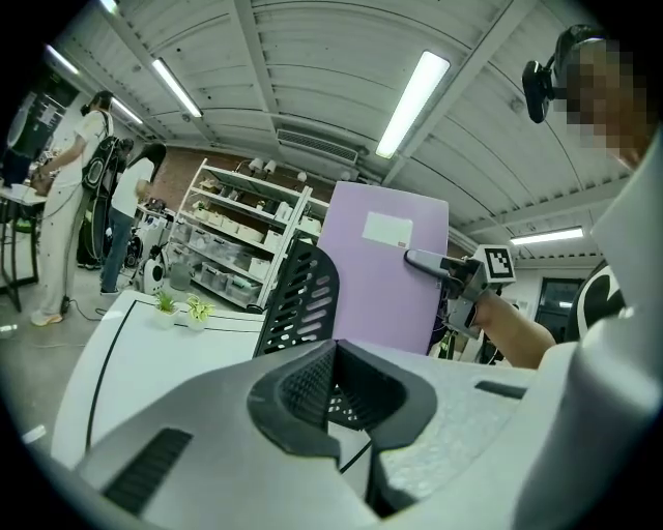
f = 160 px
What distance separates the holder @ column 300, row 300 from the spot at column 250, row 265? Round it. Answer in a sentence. My estimate is 204 centimetres.
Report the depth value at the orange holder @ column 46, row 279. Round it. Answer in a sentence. I'd need a view that shows the orange holder, and this one doesn't.
